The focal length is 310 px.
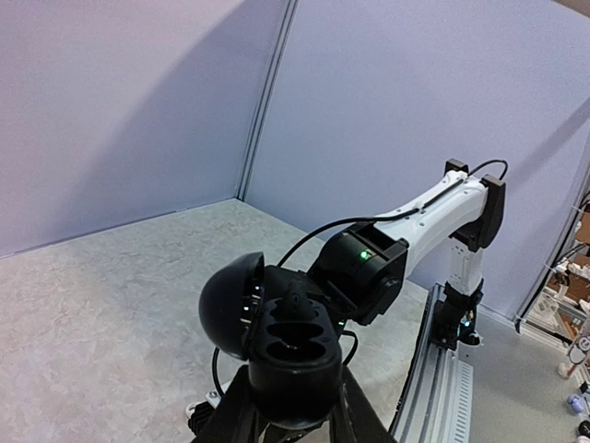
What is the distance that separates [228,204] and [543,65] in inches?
41.10

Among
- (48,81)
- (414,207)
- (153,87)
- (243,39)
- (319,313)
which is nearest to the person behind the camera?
(319,313)

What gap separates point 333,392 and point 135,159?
0.746 meters

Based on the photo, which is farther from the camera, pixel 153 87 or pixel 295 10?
pixel 295 10

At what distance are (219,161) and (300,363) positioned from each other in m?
0.953

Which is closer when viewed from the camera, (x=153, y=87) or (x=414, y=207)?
(x=414, y=207)

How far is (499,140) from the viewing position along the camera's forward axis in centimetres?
69.8

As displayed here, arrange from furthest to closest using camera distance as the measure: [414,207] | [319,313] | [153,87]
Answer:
[153,87] > [414,207] > [319,313]

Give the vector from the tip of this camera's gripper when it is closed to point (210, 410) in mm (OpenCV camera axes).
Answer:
(-71, 114, 138)

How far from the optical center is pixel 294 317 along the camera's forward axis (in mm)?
82

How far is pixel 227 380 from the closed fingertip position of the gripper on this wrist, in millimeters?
365

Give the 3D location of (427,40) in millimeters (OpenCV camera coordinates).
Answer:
(381, -498, 734)

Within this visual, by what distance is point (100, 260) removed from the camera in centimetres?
54.7

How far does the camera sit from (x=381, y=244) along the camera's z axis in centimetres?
30.2

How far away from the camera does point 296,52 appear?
93.9cm

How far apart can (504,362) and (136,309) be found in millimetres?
784

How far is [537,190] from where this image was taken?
667 millimetres

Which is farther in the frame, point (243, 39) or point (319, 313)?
point (243, 39)

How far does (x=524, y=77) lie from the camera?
624 mm

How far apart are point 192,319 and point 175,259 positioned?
18.6 cm

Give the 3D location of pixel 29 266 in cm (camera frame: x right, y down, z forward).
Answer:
(-49.7, 9.3, 44.7)

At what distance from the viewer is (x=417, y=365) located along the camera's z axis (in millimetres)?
520

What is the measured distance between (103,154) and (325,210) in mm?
664

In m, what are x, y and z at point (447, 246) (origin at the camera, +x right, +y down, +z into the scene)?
(0.448, 0.086, 0.829)

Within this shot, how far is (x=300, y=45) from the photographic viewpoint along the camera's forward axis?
92.6 cm

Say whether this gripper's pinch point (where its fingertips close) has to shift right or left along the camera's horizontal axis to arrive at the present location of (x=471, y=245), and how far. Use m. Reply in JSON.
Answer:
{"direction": "right", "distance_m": 0.274}

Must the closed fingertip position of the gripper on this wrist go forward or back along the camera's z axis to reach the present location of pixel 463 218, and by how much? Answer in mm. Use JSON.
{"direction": "forward", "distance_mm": 265}
